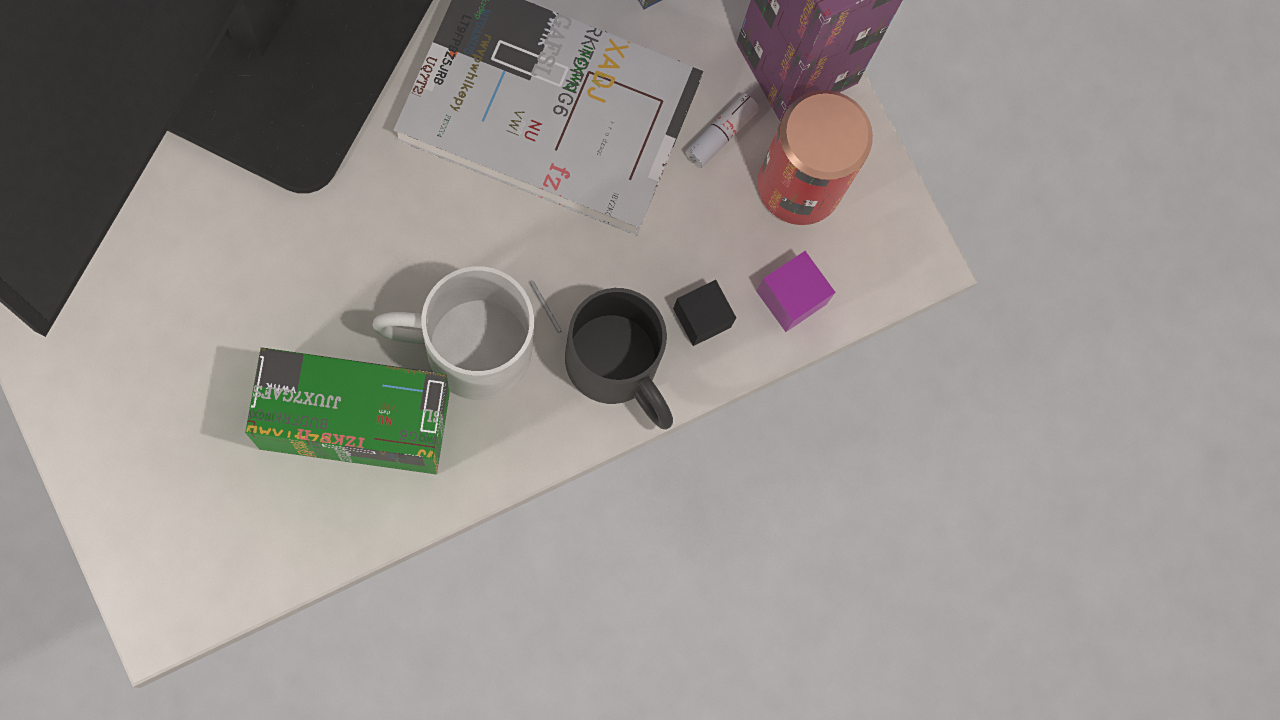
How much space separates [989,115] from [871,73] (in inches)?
6.11

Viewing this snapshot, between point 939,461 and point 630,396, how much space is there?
885mm

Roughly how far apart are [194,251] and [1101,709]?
4.059ft

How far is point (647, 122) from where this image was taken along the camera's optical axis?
134.4cm

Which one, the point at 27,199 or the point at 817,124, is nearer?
the point at 27,199

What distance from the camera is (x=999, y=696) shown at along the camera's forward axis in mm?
2054

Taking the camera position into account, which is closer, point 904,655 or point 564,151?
point 564,151

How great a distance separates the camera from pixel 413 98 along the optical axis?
1.334 metres

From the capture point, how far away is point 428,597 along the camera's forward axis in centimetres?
203.0

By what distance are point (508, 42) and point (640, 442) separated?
0.320m

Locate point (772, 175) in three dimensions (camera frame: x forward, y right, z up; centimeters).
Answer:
(130.0, 9.7, 13.5)

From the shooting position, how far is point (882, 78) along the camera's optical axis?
7.225ft

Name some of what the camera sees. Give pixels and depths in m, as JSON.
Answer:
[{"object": "box", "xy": [348, 410], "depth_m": 1.229}, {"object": "cube", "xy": [704, 312], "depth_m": 1.306}]

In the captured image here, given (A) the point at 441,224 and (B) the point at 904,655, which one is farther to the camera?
(B) the point at 904,655

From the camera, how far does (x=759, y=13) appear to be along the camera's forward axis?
4.265 ft

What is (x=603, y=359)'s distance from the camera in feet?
4.338

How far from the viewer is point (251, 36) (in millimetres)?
1312

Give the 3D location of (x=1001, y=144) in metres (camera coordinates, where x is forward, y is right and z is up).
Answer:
(2.196, 0.446, 0.266)
